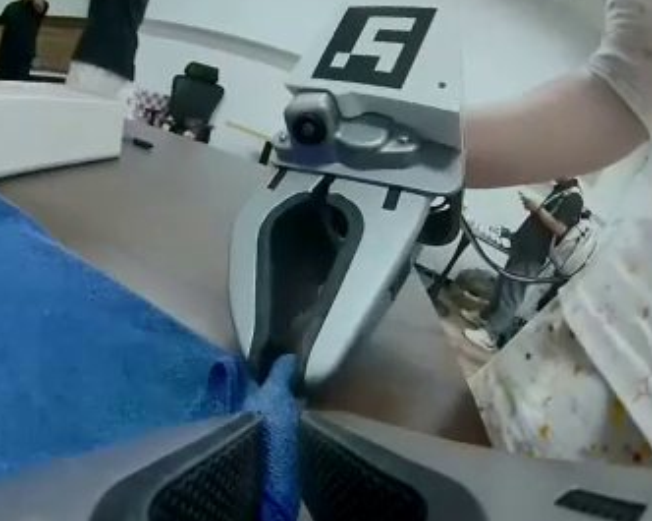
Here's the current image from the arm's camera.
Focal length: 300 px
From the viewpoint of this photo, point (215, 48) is 234.1 cm away.
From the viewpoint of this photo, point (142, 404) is 10.7 cm away.
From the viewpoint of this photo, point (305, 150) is 15.0 cm away.
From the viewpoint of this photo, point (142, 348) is 12.5 cm away.
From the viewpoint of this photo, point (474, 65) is 237.6 cm away.
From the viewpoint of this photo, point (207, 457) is 6.7 cm away.
